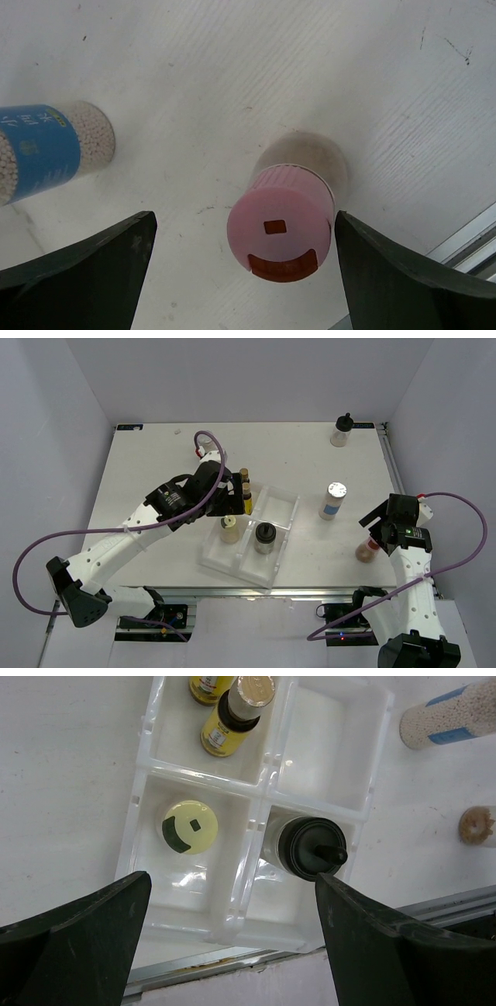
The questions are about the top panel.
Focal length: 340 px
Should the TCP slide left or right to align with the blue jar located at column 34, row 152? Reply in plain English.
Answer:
With the gripper as reference, the blue jar located at column 34, row 152 sits to the left.
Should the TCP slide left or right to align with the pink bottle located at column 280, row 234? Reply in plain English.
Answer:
With the gripper as reference, the pink bottle located at column 280, row 234 sits to the right.
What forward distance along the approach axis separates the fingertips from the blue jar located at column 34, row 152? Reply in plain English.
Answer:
The blue jar located at column 34, row 152 lies ahead of the gripper tips, along the gripper axis, by 59 mm.
